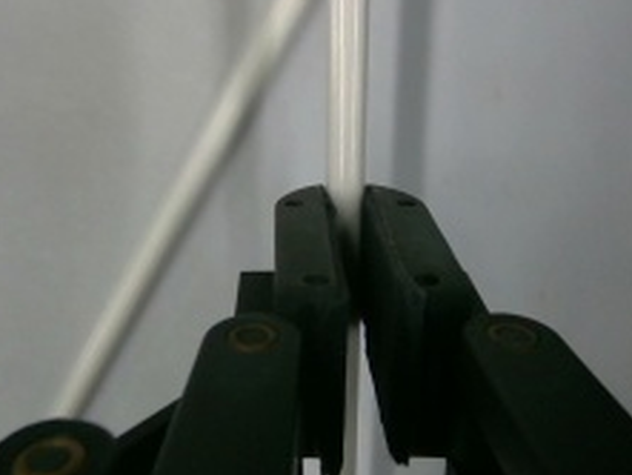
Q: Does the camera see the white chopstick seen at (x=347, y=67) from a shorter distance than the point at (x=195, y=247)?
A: Yes
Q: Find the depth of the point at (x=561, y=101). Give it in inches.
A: 5.6 inches
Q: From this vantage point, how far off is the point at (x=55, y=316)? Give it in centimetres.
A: 15.1 centimetres
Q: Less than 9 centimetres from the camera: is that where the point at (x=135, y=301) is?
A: No
